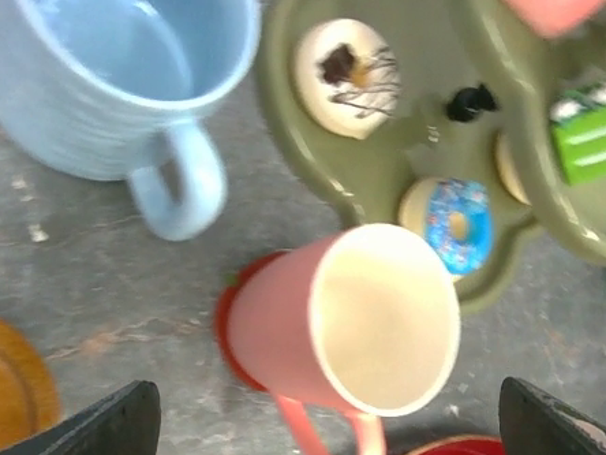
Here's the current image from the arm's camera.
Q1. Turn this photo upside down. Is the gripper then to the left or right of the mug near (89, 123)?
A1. left

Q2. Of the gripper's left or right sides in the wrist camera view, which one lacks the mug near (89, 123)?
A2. right

